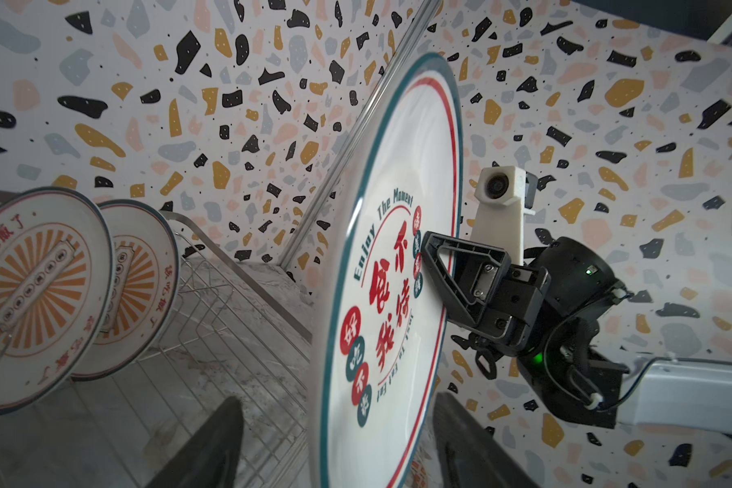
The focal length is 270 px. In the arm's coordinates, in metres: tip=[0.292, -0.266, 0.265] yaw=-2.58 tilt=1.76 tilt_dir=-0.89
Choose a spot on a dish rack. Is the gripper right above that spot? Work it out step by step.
Dish rack: pixel (102, 432)
Where the gripper would land: (335, 415)
Error right in the picture ≈ -0.118 m
Error up in the picture ≈ 0.145 m, ignoring height (the point only appears below the landing spot because of the viewpoint)
Picture right, in the arm's axes = (cos(yaw), sin(yaw)) = (cos(-2.58), sin(-2.58)) = (-0.846, -0.533)
Picture up, in the arm's axes = (-sin(yaw), cos(yaw)) = (0.533, -0.846)
Move = error right × picture right + error up × picture up = -0.118 × (-0.846, -0.533) + 0.145 × (0.533, -0.846) = (0.177, -0.060) m
Goal = tip + move = (0.292, -0.266) + (0.177, -0.060) = (0.469, -0.326) m
Length of the move = √(0.177² + (-0.060)²) = 0.187 m
Lined up (within 0.02 m)? 0.187 ≥ 0.02, so no
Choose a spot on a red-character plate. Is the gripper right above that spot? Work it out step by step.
Red-character plate: pixel (143, 238)
Where the gripper would land: (335, 415)
Error right in the picture ≈ -0.194 m
Error up in the picture ≈ 0.226 m
Picture right, in the arm's axes = (cos(yaw), sin(yaw)) = (cos(-2.58), sin(-2.58)) = (-0.846, -0.533)
Picture up, in the arm's axes = (-sin(yaw), cos(yaw)) = (0.533, -0.846)
Move = error right × picture right + error up × picture up = -0.194 × (-0.846, -0.533) + 0.226 × (0.533, -0.846) = (0.285, -0.088) m
Goal = tip + move = (0.292, -0.266) + (0.285, -0.088) = (0.577, -0.354) m
Length of the move = √(0.285² + (-0.088)²) = 0.298 m
Lined up (within 0.02 m)? 0.298 ≥ 0.02, so no
